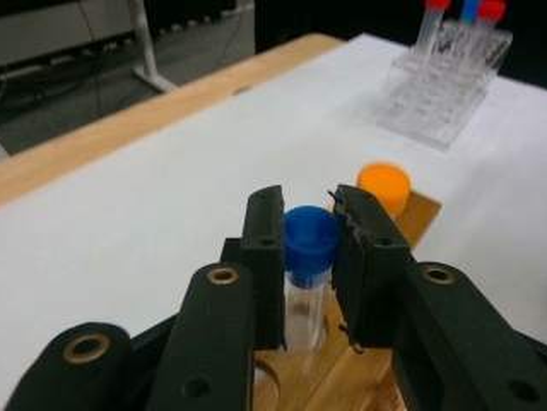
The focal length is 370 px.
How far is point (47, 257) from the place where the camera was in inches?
10.63

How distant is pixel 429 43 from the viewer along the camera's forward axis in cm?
36.7

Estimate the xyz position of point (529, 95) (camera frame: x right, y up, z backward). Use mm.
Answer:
(326, 141, -471)

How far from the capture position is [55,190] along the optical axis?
0.321 metres

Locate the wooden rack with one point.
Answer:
(339,377)

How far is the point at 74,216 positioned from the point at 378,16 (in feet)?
3.494

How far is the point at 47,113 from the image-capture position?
159.2 cm

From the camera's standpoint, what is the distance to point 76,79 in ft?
5.957

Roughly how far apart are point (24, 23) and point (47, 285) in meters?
1.536

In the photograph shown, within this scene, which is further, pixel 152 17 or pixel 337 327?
pixel 152 17

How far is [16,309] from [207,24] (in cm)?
250.7

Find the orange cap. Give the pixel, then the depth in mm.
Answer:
[383,187], 143 mm

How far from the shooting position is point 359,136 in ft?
1.292

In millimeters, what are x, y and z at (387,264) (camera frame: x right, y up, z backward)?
(21, -11, -69)

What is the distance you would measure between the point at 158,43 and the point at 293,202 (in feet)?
7.186

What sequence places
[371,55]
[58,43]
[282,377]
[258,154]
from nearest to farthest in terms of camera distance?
[282,377]
[258,154]
[371,55]
[58,43]

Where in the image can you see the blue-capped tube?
[308, 257]

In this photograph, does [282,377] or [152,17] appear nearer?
[282,377]

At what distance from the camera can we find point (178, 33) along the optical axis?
2293mm

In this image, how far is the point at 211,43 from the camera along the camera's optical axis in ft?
7.203
